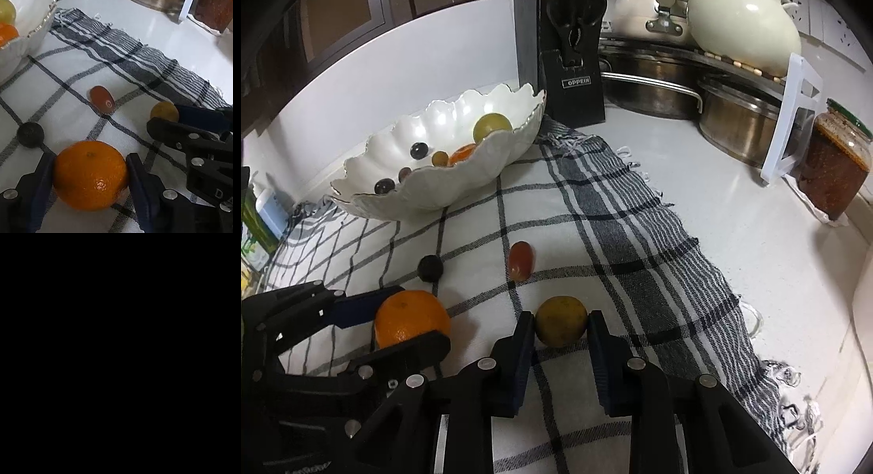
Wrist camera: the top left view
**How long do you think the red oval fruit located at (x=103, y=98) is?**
Measured along its longest side, the red oval fruit located at (x=103, y=98) is about 3.0 centimeters.

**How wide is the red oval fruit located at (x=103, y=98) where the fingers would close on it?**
The red oval fruit located at (x=103, y=98) is roughly 2.0 centimeters across.

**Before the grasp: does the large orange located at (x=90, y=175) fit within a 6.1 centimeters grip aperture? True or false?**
true

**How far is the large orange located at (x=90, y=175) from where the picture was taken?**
The large orange located at (x=90, y=175) has a depth from the camera of 9.8 centimeters.

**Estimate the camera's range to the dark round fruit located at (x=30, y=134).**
The distance between the camera and the dark round fruit located at (x=30, y=134) comes out to 14.7 centimeters.

